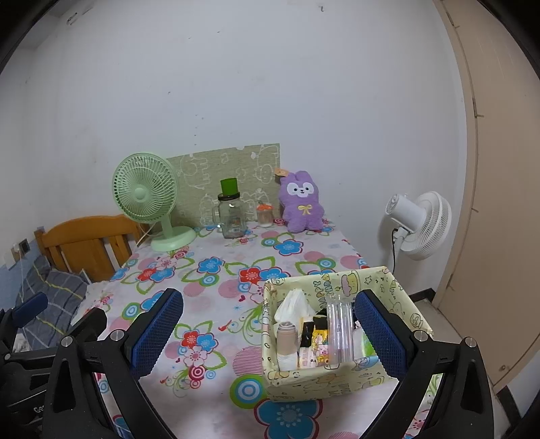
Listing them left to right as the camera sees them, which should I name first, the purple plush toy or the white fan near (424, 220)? the purple plush toy
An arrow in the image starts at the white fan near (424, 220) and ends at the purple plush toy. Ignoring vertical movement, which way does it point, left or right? left
